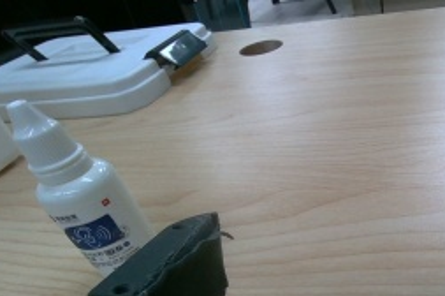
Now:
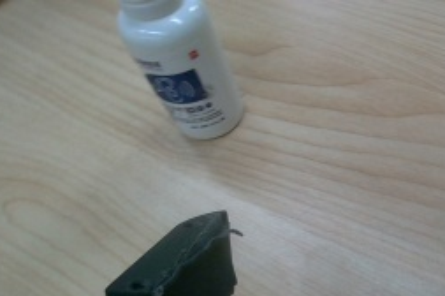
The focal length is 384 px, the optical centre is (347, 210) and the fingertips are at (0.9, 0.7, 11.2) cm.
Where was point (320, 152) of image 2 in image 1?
[235, 259]
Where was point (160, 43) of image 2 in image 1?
[75, 198]
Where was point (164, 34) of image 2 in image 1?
[77, 191]
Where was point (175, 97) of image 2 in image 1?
[93, 243]
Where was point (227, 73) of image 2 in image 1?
[142, 217]
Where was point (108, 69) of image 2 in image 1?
[32, 250]
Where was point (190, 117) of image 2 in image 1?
[111, 258]
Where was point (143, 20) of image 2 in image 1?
[58, 184]
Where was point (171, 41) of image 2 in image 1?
[84, 194]
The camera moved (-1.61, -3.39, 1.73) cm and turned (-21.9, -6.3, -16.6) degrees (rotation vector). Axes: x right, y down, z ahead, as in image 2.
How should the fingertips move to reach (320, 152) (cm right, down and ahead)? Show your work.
Match in image 1: (235, 259)
Lens distortion: small
Without the rotation = (235, 259) rotated by (21.9, 6.3, 16.6) degrees = (288, 83)
Parallax in y = 83 - 152 = -69 px
Pixels from centre = 83 - 210 = -127 px
Depth = (focal length * move down - pixels from centre * move ahead) / parallax = (384 * (-3.39) - (-127) * 1.73) / (-69) = (-1301.76 - (-219.71)) / (-69) = -1082.05 / (-69) = 15.7 cm
Right of the camera = (x - centre x) * depth / focal length = (320 - 347) * 15.7 / 384 = -1.1 cm
Down from the camera = (y - centre y) * depth / focal length = (152 - 210) * 15.7 / 384 = -2.4 cm
Offset = (right, down, depth) - fingertips = (-1.1, -2.4, 15.7) - (0.9, 0.7, 11.2) = (-2.0, -3.1, 4.5) cm
Would closing now pinch that exact spot? no
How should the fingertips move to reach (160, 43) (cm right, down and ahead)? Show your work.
Match in image 1: (75, 198)
Lens distortion: small
Without the rotation = (75, 198) rotated by (21.9, 6.3, 16.6) degrees = (141, -30)
Parallax in y = -30 - 43 = -73 px
Pixels from centre = -30 - 210 = -240 px
Depth = (focal length * move down - pixels from centre * move ahead) / parallax = (384 * (-3.39) - (-240) * 1.73) / (-73) = (-1301.76 - (-415.2)) / (-73) = -886.56 / (-73) = 12.1 cm
Right of the camera = (x - centre x) * depth / focal length = (160 - 347) * 12.1 / 384 = -5.9 cm
Down from the camera = (y - centre y) * depth / focal length = (43 - 210) * 12.1 / 384 = -5.3 cm
Offset = (right, down, depth) - fingertips = (-5.9, -5.3, 12.1) - (0.9, 0.7, 11.2) = (-6.8, -6.0, 0.9) cm
Would closing now pinch that exact spot? no
